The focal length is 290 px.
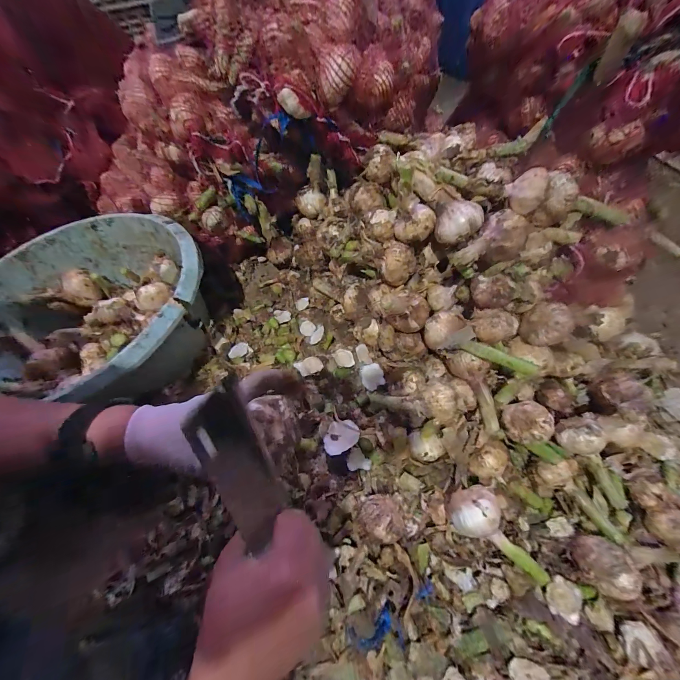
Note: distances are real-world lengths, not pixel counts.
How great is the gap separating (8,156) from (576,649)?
1.179 meters

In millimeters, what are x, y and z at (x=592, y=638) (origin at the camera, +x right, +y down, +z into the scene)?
(279, 330, 324)

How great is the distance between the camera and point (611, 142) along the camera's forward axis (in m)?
0.368

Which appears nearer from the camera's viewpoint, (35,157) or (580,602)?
(580,602)

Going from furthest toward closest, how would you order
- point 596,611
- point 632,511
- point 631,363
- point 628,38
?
point 631,363 > point 632,511 > point 596,611 > point 628,38

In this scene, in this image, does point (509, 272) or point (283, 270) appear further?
point (283, 270)

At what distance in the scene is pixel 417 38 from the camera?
393 mm

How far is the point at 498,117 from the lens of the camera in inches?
16.96

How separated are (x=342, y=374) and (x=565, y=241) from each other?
1.185ft

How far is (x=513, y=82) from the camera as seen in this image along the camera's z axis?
392 mm

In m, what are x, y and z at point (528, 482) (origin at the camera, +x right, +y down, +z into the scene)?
(0.254, 0.192, 0.396)

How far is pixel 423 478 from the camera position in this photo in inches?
15.76

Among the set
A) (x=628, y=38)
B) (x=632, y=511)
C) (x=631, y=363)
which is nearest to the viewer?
(x=628, y=38)

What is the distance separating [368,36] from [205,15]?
20.2 centimetres

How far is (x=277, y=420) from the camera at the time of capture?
26.0 centimetres

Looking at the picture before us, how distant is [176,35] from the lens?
433 millimetres

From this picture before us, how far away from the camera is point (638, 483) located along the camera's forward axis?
1.199ft

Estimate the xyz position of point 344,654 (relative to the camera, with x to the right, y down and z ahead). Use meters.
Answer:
(0.005, 0.358, 0.335)

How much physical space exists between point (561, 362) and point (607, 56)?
35.4cm

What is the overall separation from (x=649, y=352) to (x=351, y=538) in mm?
481

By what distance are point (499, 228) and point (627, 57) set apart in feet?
0.730

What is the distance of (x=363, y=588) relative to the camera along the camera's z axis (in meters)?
0.354
